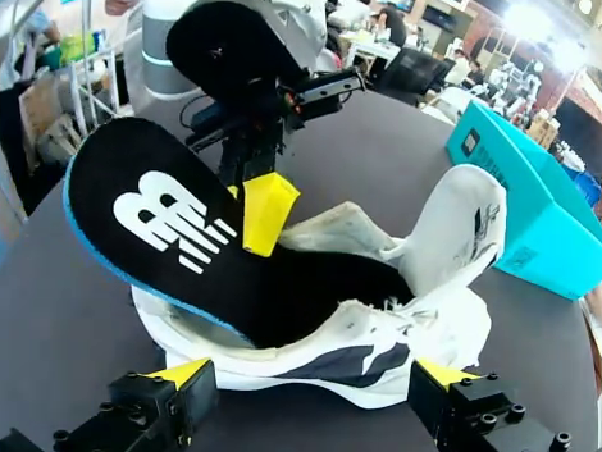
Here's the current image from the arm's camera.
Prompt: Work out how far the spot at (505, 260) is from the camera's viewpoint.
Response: Roughly 30.1 centimetres.

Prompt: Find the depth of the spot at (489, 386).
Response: Close to 5.7 centimetres.

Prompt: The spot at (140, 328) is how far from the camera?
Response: Depth: 18.6 centimetres.

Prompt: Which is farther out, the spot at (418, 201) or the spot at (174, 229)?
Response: Looks like the spot at (418, 201).

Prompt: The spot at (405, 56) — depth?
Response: 122.9 centimetres, roughly.

